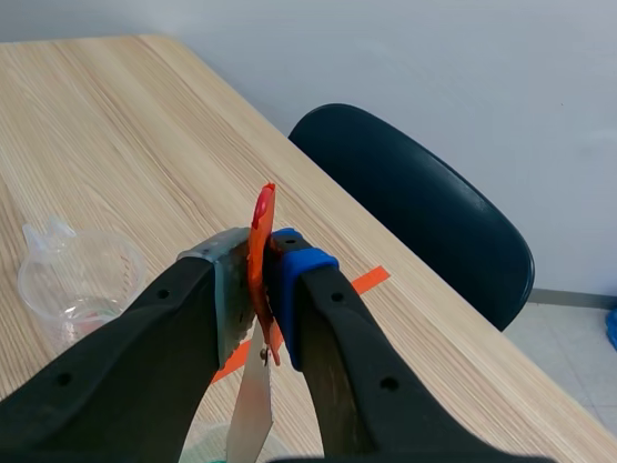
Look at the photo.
A string stretched from point 24,263 to point 361,231 would measure 395 mm.
Of point 24,263 and point 404,269, the one farther from the camera is point 404,269.
Looking at point 343,316 and point 361,231, the camera sits closer to point 343,316.
Going straight from point 404,269 to point 585,441 covers 269 mm.
Point 585,441 is at a depth of 460 mm.
From where the picture was taken, point 208,201 is about 559 mm away.
